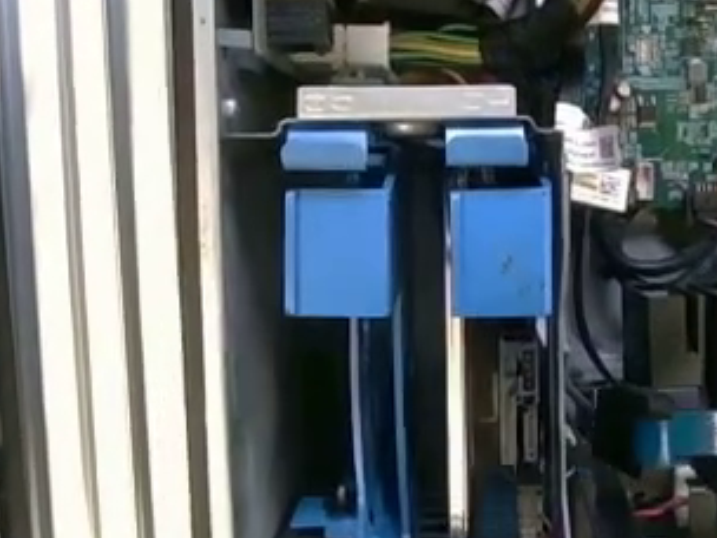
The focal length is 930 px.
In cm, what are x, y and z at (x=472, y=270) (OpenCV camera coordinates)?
(2.4, 0.0, 19.1)

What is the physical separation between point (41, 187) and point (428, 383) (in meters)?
0.20

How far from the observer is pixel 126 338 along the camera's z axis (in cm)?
36.9

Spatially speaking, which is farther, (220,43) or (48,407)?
(48,407)

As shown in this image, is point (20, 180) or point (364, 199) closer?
point (364, 199)

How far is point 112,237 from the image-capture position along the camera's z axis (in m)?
0.36

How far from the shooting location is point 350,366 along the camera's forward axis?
0.24m

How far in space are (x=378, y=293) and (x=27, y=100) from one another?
0.22 meters

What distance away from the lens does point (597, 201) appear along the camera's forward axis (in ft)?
0.87

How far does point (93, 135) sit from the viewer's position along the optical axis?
36.0 centimetres

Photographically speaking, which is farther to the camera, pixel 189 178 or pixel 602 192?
pixel 602 192

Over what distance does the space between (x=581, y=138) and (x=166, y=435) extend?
0.20m

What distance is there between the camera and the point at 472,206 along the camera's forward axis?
0.19 metres

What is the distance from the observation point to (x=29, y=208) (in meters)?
0.36

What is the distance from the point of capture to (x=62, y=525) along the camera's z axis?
379 mm

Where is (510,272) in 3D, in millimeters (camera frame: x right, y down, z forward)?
(31, 1, 190)

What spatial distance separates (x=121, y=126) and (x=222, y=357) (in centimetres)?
20.0

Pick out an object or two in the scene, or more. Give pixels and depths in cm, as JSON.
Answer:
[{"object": "disk", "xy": [512, 411], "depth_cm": 19.9}]
